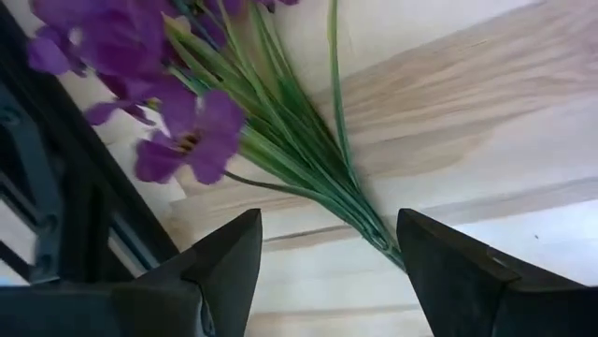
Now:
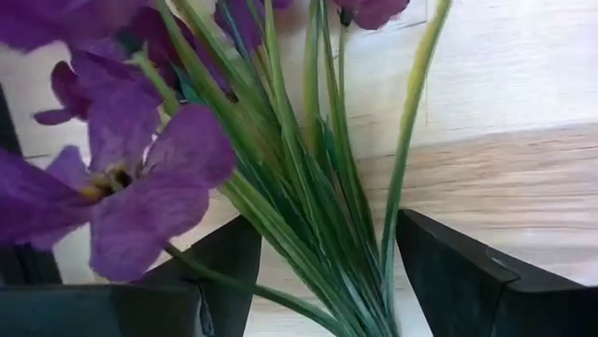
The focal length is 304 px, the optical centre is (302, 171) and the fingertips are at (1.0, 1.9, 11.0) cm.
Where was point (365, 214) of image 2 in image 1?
[326, 131]
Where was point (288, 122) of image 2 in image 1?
[259, 85]
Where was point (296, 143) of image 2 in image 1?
[268, 98]
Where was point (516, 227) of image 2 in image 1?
[437, 115]
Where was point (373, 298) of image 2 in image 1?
[345, 184]
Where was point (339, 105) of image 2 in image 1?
[286, 64]
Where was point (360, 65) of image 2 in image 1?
[289, 32]
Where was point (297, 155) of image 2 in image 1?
[271, 105]
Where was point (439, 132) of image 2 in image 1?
[365, 60]
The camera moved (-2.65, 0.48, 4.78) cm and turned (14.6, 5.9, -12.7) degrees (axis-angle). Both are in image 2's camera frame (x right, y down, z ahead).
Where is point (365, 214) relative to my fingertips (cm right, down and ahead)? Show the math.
Match in image 1: (326, 131)
Lens distortion: small
Without the rotation = (326, 131) rotated by (-14.6, -5.9, 12.7) degrees = (294, 211)
Shift in x = 294 - 365 = -71 px
Pixels from centre = 294 - 302 = -8 px
Depth = (focal length · move right - pixels from centre · move ahead) / shift = (304 · (-2.65) - (-8) · 4.78) / (-71) = (-805.6 - (-38.24)) / (-71) = -767.36 / (-71) = 10.8 cm
Right of the camera = (x - centre x) · depth / focal length = (365 - 302) · 10.8 / 304 = 2.2 cm
Down from the camera = (y - centre y) · depth / focal length = (214 - 171) · 10.8 / 304 = 1.5 cm
Offset = (right, down, depth) - fingertips = (2.2, 1.5, 10.8) - (1.0, 1.9, 11.0) = (1.2, -0.4, -0.2) cm
Between the fingers? yes
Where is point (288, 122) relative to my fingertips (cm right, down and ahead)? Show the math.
Match in image 1: (259, 85)
Lens distortion: small
Without the rotation = (259, 85) rotated by (-14.6, -5.9, 12.7) degrees = (240, 153)
Shift in x = 240 - 288 = -48 px
Pixels from centre = 240 - 302 = -62 px
Depth = (focal length · move right - pixels from centre · move ahead) / shift = (304 · (-2.65) - (-62) · 4.78) / (-48) = (-805.6 - (-296.36)) / (-48) = -509.24 / (-48) = 10.6 cm
Right of the camera = (x - centre x) · depth / focal length = (288 - 302) · 10.6 / 304 = -0.5 cm
Down from the camera = (y - centre y) · depth / focal length = (122 - 171) · 10.6 / 304 = -1.7 cm
Offset = (right, down, depth) - fingertips = (-0.5, -1.7, 10.6) - (1.0, 1.9, 11.0) = (-1.5, -3.6, -0.4) cm
Between the fingers? no
